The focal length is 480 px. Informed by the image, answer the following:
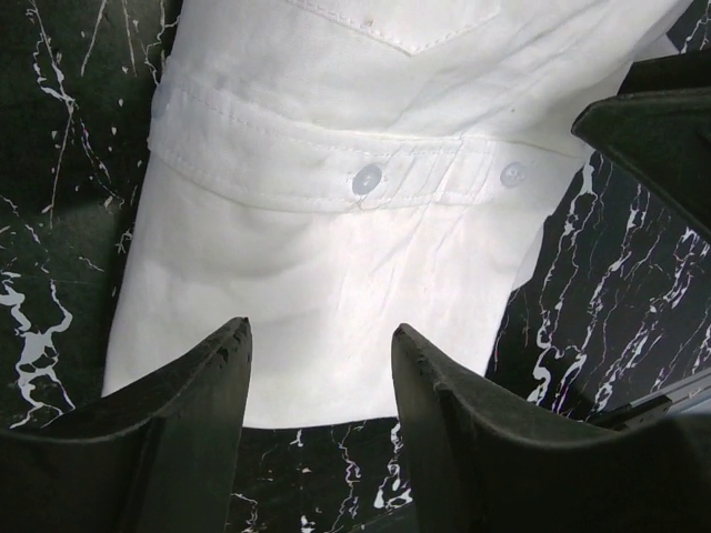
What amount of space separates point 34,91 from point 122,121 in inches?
1.12

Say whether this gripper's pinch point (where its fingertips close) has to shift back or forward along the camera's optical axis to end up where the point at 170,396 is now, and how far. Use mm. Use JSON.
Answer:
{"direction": "back", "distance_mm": 66}

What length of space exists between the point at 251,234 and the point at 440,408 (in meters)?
0.096

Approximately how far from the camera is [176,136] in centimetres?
14.8

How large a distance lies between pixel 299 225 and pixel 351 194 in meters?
0.021

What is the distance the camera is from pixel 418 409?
0.346ft

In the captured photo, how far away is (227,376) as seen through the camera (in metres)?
0.111

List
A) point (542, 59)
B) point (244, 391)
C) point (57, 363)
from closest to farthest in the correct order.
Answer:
1. point (244, 391)
2. point (542, 59)
3. point (57, 363)

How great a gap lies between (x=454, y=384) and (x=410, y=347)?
0.026 metres

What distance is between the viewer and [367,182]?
0.167 meters

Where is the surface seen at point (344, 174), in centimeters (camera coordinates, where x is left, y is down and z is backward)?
(0.4, -3.0, -15.9)

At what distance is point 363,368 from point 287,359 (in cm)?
4.0

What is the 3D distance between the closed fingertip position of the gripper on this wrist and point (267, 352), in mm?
46

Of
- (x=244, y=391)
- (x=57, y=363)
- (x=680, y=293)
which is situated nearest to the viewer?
(x=244, y=391)

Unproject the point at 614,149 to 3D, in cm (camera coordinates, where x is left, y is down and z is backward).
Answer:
(-9.3, -4.2, -17.7)

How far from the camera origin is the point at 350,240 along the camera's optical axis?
17.9 cm

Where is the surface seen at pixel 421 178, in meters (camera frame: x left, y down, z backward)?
(-0.025, -0.033, -0.183)

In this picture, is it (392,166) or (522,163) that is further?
(522,163)

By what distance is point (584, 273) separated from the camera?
0.362m

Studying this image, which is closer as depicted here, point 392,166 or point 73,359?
point 392,166

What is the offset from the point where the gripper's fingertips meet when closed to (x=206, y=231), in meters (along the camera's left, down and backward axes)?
(0.039, -0.031, -0.009)

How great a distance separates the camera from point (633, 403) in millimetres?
538

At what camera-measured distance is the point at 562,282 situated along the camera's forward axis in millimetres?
354

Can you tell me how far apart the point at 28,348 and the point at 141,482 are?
0.173 metres

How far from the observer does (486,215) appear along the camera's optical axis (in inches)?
8.62

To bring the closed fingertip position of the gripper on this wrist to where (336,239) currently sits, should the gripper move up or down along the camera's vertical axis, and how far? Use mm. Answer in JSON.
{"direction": "up", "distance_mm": 29}

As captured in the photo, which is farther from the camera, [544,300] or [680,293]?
[680,293]
